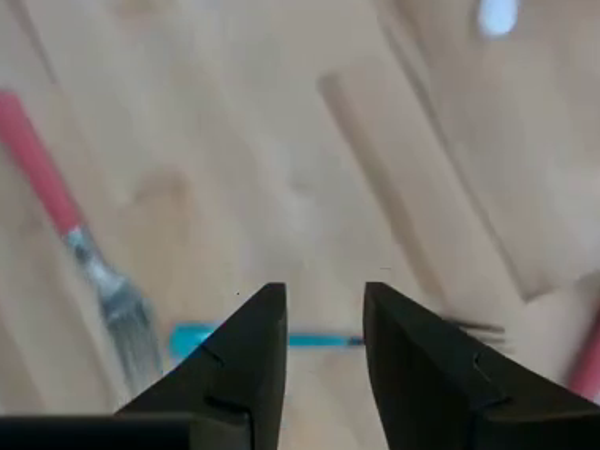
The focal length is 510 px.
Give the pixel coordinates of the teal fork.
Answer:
[186, 339]

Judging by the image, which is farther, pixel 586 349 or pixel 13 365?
pixel 13 365

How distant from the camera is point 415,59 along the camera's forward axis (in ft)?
0.896

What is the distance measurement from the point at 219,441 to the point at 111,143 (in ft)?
0.910

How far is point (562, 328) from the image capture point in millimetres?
264

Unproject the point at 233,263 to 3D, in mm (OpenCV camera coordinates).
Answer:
(-36, 21, 282)

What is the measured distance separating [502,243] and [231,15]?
0.622 feet

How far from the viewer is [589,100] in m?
0.264

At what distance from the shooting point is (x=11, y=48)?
11.69 inches

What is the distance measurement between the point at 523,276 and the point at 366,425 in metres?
0.112

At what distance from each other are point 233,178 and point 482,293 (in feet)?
0.474

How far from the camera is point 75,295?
0.290 meters

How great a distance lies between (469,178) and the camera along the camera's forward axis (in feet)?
0.886

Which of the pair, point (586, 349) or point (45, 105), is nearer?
point (586, 349)

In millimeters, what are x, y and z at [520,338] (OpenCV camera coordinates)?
(112, 58, 267)

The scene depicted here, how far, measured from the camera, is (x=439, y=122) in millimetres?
272

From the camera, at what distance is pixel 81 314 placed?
28.9 cm
